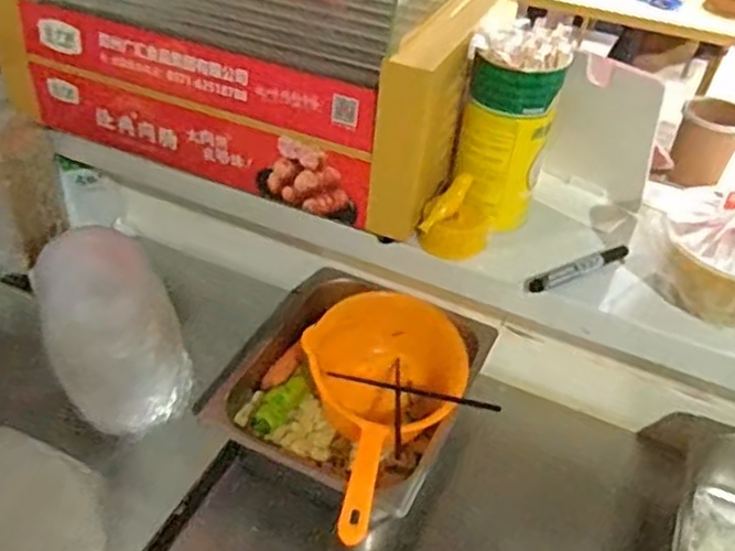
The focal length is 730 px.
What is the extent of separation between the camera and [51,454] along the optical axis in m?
0.813

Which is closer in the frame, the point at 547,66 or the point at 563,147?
the point at 547,66

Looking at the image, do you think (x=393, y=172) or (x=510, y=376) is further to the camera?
(x=510, y=376)

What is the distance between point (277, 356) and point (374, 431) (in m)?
0.216

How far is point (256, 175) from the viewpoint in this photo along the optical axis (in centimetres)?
86.2

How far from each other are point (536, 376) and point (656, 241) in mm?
234

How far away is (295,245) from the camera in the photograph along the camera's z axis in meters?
1.090

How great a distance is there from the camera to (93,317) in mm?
779

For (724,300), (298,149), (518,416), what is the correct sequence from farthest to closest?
(518,416), (298,149), (724,300)

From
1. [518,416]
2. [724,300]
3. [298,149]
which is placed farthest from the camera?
[518,416]

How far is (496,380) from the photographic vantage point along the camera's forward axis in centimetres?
92.0

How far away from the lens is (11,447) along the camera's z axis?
79.7cm

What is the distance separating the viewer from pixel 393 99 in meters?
0.728

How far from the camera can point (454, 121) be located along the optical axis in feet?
2.723

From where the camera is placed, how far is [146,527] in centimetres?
78.6

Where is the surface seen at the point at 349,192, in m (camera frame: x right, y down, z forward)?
(-0.020, -0.091, 0.817)

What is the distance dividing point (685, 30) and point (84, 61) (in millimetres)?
2289

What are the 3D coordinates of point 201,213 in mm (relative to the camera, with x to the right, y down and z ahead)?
(-252, -93, 1102)

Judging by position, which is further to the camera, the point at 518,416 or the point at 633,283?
the point at 518,416

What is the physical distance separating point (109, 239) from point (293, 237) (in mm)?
343

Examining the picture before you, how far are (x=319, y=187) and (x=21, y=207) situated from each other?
0.432 meters

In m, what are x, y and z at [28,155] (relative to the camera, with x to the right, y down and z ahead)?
(-0.436, -0.153, 0.931)

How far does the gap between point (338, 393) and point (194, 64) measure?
1.383 ft
